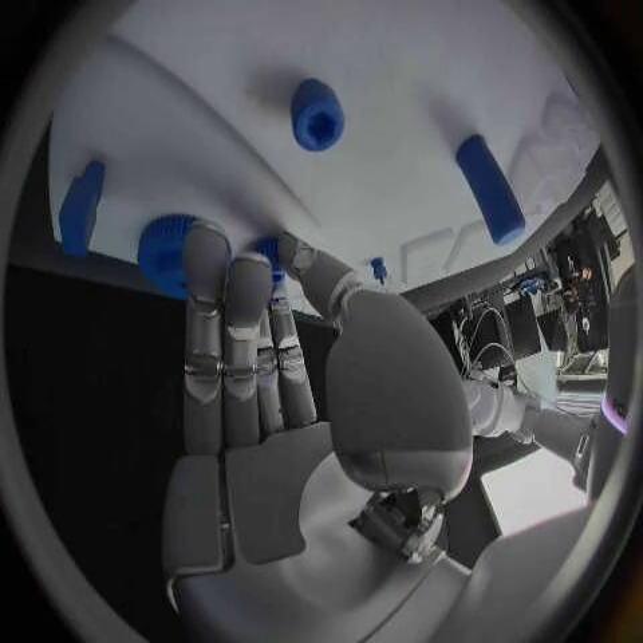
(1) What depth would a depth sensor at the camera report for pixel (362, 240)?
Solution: 5.4 inches
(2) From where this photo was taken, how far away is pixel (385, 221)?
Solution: 4.6 inches
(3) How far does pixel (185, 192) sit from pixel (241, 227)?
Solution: 1.5 inches
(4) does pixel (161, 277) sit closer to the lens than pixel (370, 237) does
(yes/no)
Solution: yes
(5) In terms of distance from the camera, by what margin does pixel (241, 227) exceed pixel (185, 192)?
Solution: 1.3 inches
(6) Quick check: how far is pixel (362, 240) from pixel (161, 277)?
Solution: 5.6 inches
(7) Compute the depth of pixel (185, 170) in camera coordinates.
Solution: 2.2 inches
